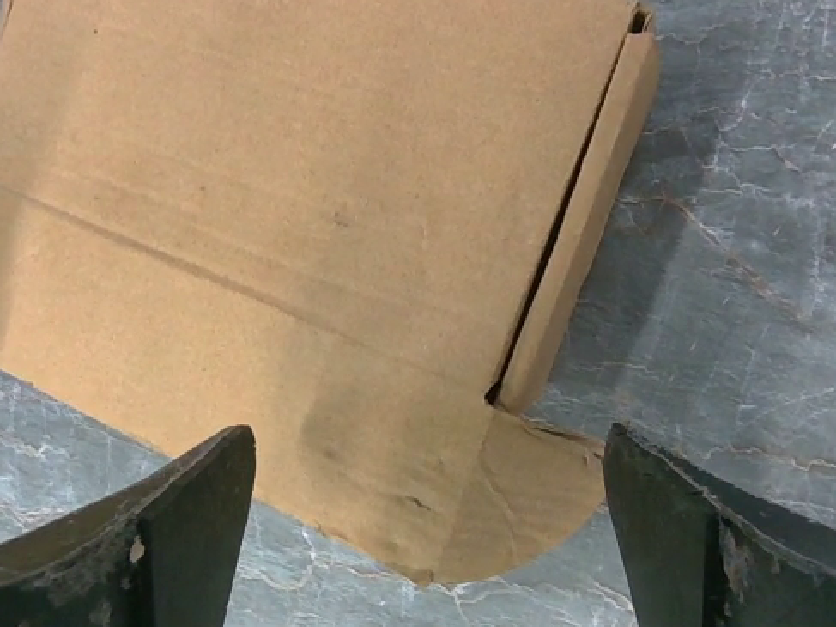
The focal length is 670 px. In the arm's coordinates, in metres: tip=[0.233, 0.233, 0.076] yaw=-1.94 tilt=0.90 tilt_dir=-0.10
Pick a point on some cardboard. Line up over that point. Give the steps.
Cardboard: at (289, 193)
Spot straight below the gripper: (437, 439)
Offset right in the picture ≈ -0.037 m
Offset up in the picture ≈ 0.060 m
Picture right, in the arm's axes = (cos(yaw), sin(yaw)) = (cos(-1.94), sin(-1.94)) = (-0.361, -0.933)
Picture up, in the arm's axes = (-sin(yaw), cos(yaw)) = (0.933, -0.361)
Move = offset right · picture right + offset up · picture up = -0.037 · (-0.361, -0.933) + 0.060 · (0.933, -0.361) = (0.069, 0.013) m
Goal = tip + move = (0.233, 0.233) + (0.069, 0.013) = (0.302, 0.246) m
Distance to move = √(0.069² + 0.013²) = 0.070 m
Lined up before moving (within 0.02 m)? 0.070 ≥ 0.02, so no
